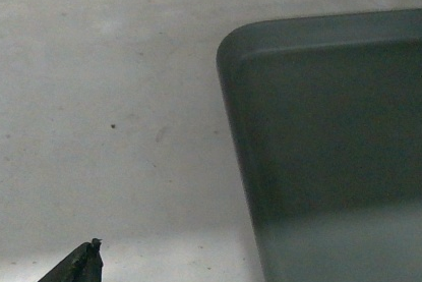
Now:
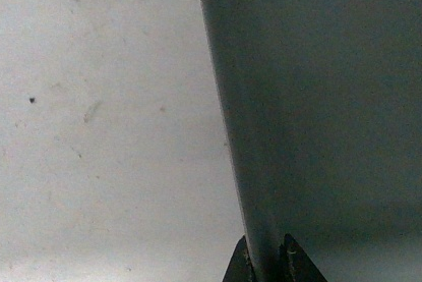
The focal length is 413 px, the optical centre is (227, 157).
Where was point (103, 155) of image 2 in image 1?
[172, 165]
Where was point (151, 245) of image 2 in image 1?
[216, 230]
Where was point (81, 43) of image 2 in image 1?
[147, 85]
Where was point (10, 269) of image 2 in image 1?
[107, 248]
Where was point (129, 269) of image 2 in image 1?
[201, 247]
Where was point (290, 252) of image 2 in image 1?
on the gripper
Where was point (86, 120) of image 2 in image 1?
[157, 140]
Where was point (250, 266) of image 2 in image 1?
on the gripper
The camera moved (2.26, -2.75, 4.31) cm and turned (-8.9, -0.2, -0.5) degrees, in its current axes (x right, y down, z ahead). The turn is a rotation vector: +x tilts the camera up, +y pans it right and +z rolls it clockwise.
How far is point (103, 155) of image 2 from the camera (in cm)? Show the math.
Match in image 1: (172, 165)
Lens distortion: small
Corrected for the turn = (172, 165) rotated by (8.9, 0.2, 0.5) degrees = (173, 100)
Parallax in x = 173 − 103 = 70 px
Pixels from centre = 173 − 227 = -54 px
Depth = (focal length × move right − pixels from centre × move ahead) ÷ parallax = (413 × 2.26 − (-54) × 4.31) ÷ 70 = (933.38 − (-232.74)) ÷ 70 = 1166.12 ÷ 70 = 16.7 cm
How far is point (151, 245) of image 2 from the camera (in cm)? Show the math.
Match in image 1: (216, 230)
Lens distortion: small
Corrected for the turn = (216, 230) rotated by (8.9, 0.2, 0.5) degrees = (217, 165)
Parallax in y = 165 − 245 = -80 px
Pixels from centre = 165 − 157 = 8 px
Depth = (focal length × move down − pixels from centre × move ahead) ÷ parallax = (413 × (-2.75) − 8 × 4.31) ÷ (-80) = (-1135.75 − 34.48) ÷ (-80) = -1170.23 ÷ (-80) = 14.6 cm
